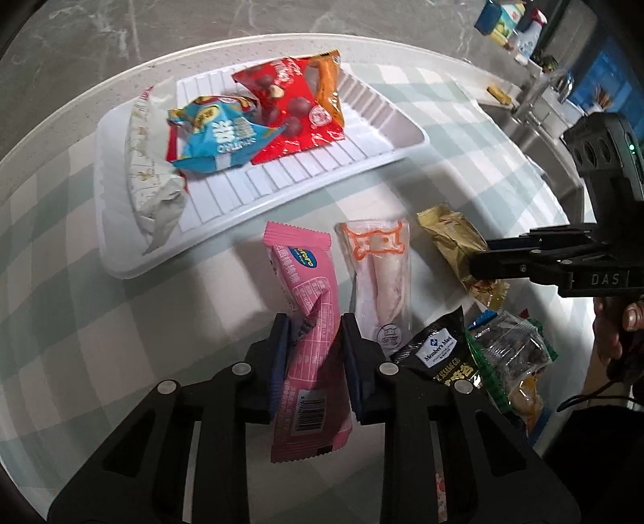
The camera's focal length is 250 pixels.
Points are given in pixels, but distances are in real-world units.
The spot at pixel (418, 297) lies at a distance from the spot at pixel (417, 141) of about fourteen centimetres.
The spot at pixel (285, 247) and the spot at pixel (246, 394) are seven centimetres apart.
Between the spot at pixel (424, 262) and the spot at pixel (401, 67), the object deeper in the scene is the spot at pixel (401, 67).
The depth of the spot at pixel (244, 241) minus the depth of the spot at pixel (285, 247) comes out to four centimetres.
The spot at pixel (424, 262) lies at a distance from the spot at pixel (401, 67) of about thirty-six centimetres.
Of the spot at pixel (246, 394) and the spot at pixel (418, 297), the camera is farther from the spot at pixel (418, 297).
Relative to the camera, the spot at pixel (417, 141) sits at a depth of twenty centimetres.
